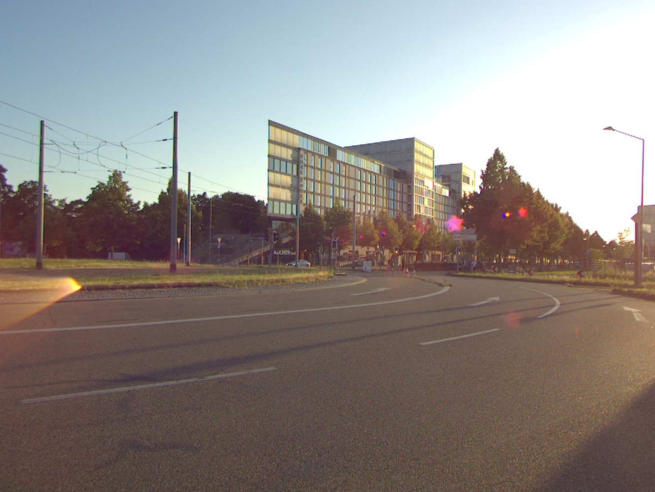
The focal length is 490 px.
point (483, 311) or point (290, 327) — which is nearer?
point (290, 327)

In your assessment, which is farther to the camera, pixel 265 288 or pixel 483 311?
pixel 265 288

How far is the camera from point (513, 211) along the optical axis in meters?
60.4

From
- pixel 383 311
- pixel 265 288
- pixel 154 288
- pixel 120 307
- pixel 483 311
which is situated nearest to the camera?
pixel 120 307

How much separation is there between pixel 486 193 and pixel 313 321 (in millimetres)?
54214

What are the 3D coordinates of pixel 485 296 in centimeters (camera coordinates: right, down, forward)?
(539, 166, 1716)

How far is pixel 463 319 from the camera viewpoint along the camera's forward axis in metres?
10.9

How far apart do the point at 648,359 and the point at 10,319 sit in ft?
34.7

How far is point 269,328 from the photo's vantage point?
8725mm

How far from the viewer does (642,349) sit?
816 cm

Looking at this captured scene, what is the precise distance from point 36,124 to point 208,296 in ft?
71.2

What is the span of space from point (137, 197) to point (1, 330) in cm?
6892

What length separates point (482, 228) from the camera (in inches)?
2409

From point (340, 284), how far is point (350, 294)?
4192 millimetres

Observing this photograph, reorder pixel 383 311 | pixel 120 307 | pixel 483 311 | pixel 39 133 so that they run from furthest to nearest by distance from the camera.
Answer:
pixel 39 133 → pixel 483 311 → pixel 383 311 → pixel 120 307

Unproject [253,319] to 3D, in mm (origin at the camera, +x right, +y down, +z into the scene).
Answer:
(-1475, 1401, 9526)

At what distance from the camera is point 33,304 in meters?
10.8

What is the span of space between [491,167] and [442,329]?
188 ft

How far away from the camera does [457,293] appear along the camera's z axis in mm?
18082

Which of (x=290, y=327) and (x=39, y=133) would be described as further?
(x=39, y=133)

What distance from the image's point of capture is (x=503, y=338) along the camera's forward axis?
28.5 feet

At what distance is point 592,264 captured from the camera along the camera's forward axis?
54.9 metres

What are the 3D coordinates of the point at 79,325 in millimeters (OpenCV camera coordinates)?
(-4345, 1337, 8252)
